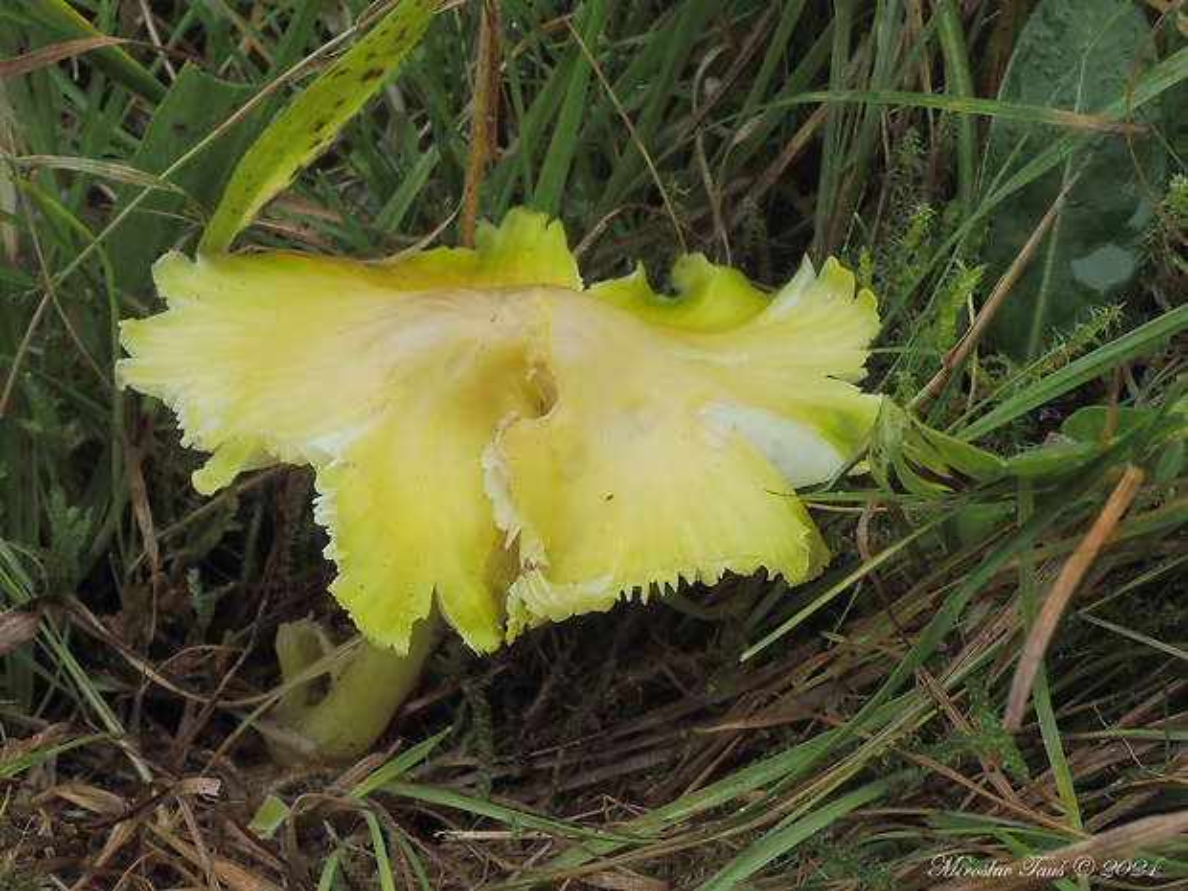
The mushroom cap — how long is it? Use millimetres. Roughly is fine. Answer in a sentence.
In real life, the mushroom cap is about 73 mm long.
